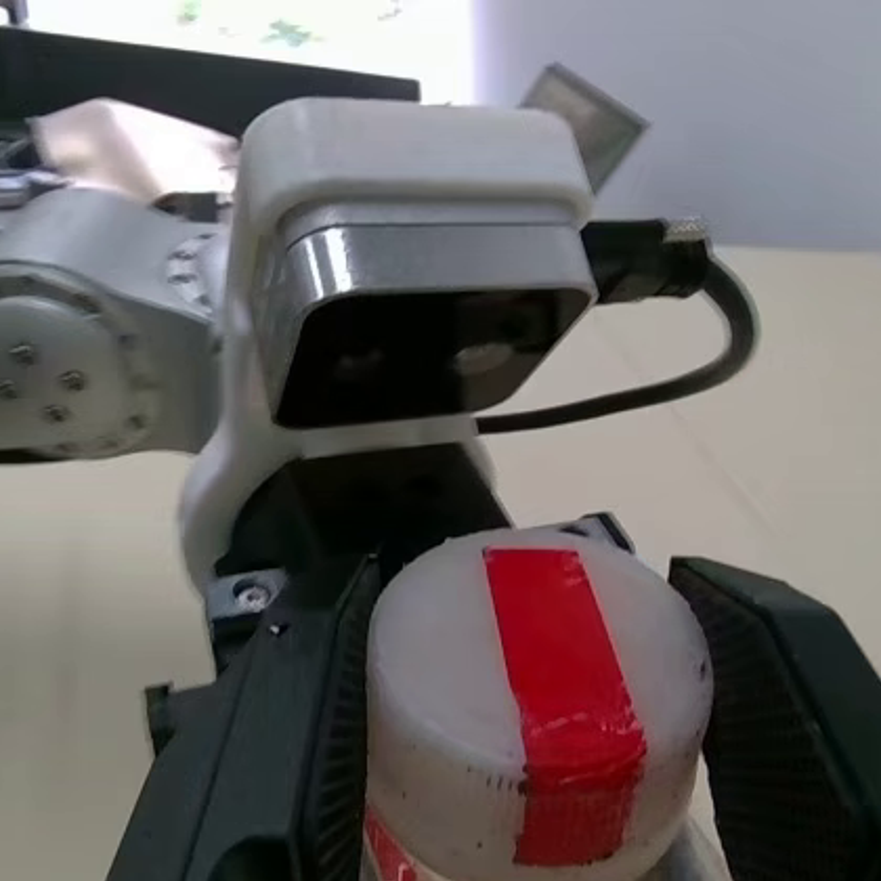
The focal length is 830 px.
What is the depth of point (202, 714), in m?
0.068
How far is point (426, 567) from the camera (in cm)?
9.1
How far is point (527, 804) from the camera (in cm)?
8.1
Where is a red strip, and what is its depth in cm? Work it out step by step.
Position in the image: (582, 728)
Edge pixels: (554, 549), (587, 860)
Size in pixels = sqrt((587 - 554)^2 + (860 - 549)^2) = 313 px
Real size: about 3.2 cm
Depth = focal length * real size / size in pixels = 830 * 3.2 / 313 = 8.5 cm
